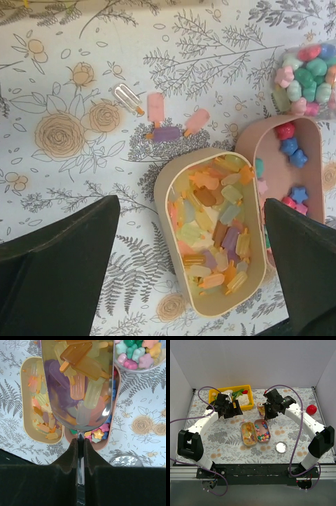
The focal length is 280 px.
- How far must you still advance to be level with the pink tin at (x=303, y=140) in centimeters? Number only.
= 16.2
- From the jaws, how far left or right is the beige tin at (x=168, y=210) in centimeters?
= 2.3 to the left
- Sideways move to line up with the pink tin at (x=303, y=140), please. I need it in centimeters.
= 13.5 to the right
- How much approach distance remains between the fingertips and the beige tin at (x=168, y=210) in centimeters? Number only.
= 6.0
